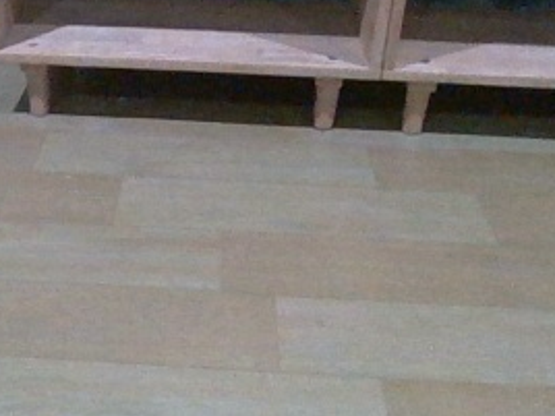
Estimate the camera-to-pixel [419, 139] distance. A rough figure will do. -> 130 cm
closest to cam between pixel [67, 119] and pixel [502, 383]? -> pixel [502, 383]
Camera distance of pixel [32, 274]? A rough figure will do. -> 93 cm
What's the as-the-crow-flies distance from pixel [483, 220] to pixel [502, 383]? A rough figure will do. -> 31 cm
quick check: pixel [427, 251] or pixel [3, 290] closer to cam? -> pixel [3, 290]
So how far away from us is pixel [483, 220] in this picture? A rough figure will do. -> 113 cm
